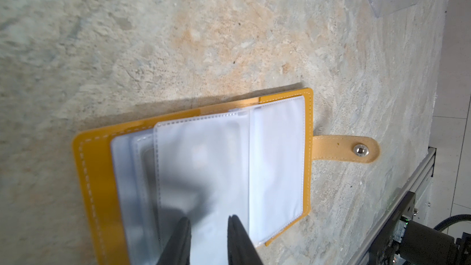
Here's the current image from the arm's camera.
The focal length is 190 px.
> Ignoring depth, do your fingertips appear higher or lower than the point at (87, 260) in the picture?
In the picture, the fingertips appear higher than the point at (87, 260).
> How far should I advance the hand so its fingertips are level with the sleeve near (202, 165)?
The sleeve near (202, 165): 18 mm.
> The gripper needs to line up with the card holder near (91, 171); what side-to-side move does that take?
Should be 47 mm left.
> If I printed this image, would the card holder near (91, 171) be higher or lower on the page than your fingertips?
In the image, the card holder near (91, 171) appears higher than the fingertips.
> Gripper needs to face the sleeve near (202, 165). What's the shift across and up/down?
Go 4 mm left and 18 mm up.
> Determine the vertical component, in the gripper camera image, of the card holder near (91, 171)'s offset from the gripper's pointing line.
Moving 35 mm up aligns it.
